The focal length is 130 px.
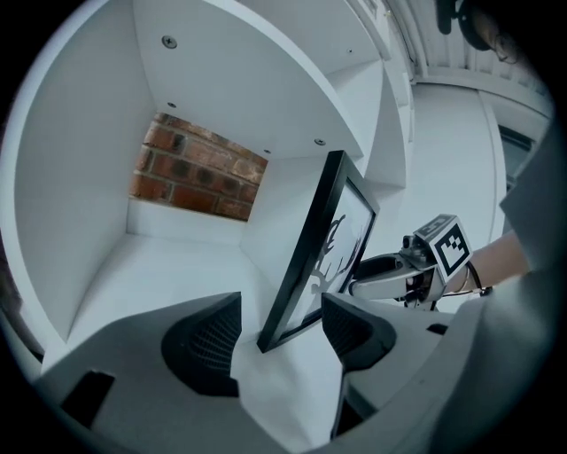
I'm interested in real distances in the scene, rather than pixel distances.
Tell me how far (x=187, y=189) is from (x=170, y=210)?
0.09m

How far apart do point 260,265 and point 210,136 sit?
13.22 inches

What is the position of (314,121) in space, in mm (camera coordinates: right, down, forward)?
(32, -108, 114)

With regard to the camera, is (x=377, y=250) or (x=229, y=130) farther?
(x=377, y=250)

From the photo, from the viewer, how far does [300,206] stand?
0.21 metres

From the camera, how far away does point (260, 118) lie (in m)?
0.14

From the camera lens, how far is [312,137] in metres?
0.15

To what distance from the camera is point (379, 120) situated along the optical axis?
286 millimetres

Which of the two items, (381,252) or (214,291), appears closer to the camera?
(214,291)

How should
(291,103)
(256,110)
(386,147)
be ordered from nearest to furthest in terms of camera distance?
(291,103) < (256,110) < (386,147)

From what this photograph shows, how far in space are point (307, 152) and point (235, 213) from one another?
282mm

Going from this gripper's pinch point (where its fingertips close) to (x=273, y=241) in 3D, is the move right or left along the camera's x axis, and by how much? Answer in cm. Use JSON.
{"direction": "left", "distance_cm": 2.7}

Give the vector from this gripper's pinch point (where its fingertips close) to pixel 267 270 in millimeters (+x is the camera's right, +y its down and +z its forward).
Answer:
(-40, 28, 135)

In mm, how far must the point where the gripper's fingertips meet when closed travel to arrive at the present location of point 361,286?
122

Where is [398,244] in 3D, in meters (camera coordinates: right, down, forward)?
(0.625, 0.095, 0.600)

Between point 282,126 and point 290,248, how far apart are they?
0.17 meters

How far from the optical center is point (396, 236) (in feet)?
2.01

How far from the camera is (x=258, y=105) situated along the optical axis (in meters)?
0.11

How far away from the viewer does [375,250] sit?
685 millimetres

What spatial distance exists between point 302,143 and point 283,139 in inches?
1.21

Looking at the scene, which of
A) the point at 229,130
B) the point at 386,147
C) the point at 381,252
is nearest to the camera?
the point at 229,130

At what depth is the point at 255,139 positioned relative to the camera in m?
0.20

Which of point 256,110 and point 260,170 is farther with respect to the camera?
point 260,170

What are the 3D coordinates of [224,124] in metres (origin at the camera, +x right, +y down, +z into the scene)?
(-0.092, -0.159, 0.168)

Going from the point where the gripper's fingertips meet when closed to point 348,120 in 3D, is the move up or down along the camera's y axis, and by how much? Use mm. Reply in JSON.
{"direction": "up", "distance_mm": 157}

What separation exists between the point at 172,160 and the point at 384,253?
971 mm

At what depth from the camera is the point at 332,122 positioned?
107 millimetres
